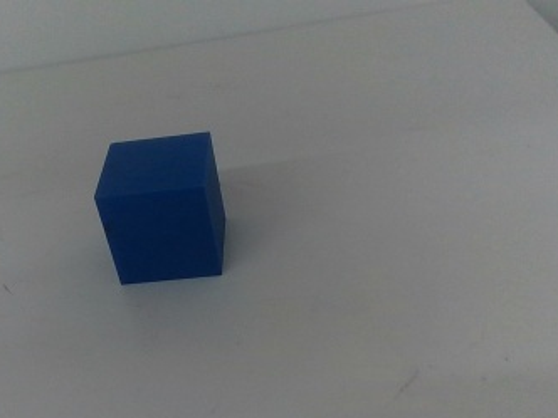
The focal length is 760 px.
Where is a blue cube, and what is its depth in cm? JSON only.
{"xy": [160, 192], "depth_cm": 33.2}
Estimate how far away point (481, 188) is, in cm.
37.9
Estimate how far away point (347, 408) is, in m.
0.283
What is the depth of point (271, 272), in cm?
35.7
